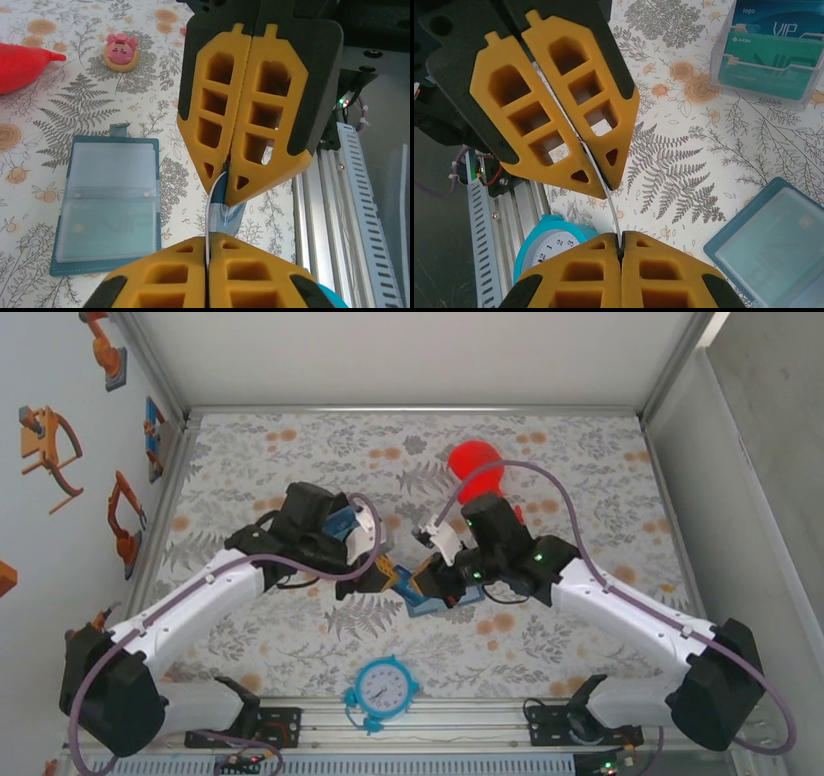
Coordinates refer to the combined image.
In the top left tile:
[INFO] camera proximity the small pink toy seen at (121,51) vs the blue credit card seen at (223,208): blue credit card
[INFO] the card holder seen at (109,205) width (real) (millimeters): 102
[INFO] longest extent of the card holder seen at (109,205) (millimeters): 156
